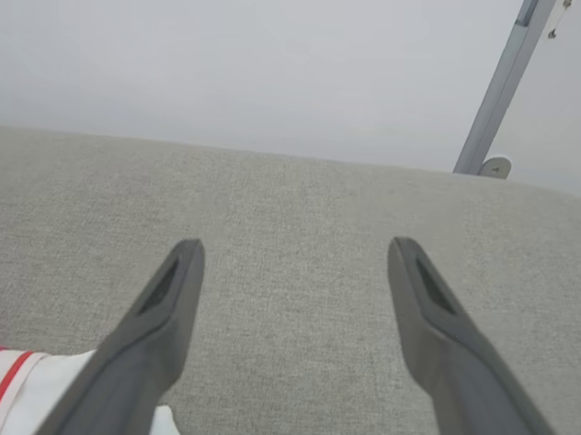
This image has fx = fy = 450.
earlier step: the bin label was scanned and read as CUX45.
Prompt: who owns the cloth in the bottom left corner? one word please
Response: unknown

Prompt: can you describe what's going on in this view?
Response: two dark, blurry gripper fingers reach in from the bottom over a plain grey-brown textured surface. a white item with red stripes is partly visible at the lower left. behind the surface there's a pale wall, with a slanted metal post at the upper right.

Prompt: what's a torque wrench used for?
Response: tightening bolts to a set torque

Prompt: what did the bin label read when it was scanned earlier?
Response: the bin label read CUX45.

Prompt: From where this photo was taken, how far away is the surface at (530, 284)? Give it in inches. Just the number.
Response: 13.5

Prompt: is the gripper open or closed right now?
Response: the gripper is open, with a wide gap between its fingers.

